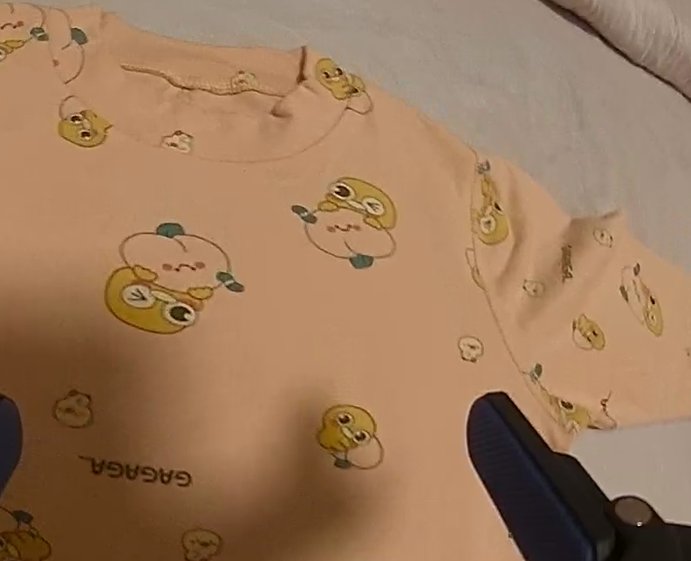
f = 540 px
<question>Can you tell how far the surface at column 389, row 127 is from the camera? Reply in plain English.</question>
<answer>From where the picture was taken, the surface at column 389, row 127 is about 24.0 centimetres away.</answer>
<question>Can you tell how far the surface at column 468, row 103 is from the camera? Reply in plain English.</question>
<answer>From where the picture was taken, the surface at column 468, row 103 is about 29.5 centimetres away.</answer>
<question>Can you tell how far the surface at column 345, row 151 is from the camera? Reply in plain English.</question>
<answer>From where the picture was taken, the surface at column 345, row 151 is about 22.4 centimetres away.</answer>
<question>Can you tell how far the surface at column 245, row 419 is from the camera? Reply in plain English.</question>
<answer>From where the picture was taken, the surface at column 245, row 419 is about 16.5 centimetres away.</answer>
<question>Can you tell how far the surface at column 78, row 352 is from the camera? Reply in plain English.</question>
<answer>From where the picture was taken, the surface at column 78, row 352 is about 14.9 centimetres away.</answer>
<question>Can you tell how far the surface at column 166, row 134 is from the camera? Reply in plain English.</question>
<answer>From where the picture was taken, the surface at column 166, row 134 is about 19.4 centimetres away.</answer>
